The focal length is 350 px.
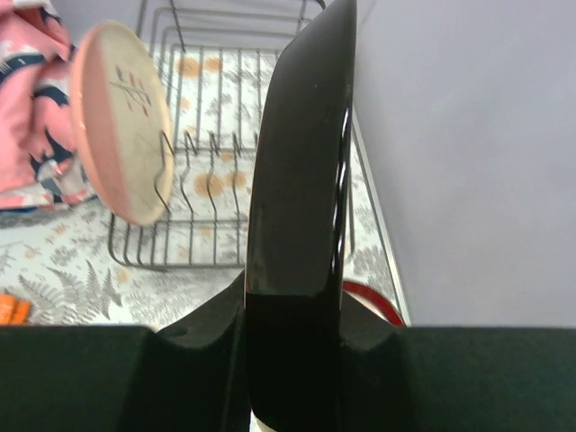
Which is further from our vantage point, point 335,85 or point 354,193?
point 354,193

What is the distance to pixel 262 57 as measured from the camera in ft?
1.949

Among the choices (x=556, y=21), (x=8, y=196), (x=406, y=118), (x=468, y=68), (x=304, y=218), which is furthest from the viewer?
(x=406, y=118)

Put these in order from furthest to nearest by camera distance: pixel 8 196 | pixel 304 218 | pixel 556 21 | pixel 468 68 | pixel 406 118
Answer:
pixel 406 118 > pixel 468 68 > pixel 8 196 > pixel 556 21 > pixel 304 218

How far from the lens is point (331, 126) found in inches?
3.40

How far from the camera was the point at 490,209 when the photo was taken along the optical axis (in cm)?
39.3

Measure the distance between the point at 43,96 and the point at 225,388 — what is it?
0.469 metres

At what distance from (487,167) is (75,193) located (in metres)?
0.492

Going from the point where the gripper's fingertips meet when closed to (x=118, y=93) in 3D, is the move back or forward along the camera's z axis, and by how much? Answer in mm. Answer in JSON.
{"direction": "forward", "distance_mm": 200}

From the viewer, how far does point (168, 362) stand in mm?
45

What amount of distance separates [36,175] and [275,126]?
40.7 cm

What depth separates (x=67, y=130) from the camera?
39.9cm

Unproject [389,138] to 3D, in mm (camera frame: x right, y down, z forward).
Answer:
(160, -130, 561)

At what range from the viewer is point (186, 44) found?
1.840 ft

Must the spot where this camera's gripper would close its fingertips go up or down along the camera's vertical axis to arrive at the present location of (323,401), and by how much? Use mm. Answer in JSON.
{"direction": "down", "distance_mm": 25}

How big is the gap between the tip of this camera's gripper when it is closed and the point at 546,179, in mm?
313

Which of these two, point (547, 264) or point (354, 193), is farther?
point (354, 193)

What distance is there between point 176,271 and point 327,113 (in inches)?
16.07

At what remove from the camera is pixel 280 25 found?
576mm

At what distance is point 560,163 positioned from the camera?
0.320 metres

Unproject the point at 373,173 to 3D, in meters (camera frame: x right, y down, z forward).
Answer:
(0.147, -0.080, 0.607)

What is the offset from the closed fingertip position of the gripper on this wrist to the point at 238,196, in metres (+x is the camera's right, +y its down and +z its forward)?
(-0.069, -0.052, 0.358)

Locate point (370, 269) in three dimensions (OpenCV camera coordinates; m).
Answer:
(0.121, 0.073, 0.523)

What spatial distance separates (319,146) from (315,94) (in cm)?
1.5

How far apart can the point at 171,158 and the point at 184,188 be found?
0.044 meters

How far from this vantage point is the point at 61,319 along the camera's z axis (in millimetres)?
406

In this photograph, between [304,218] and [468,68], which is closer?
[304,218]
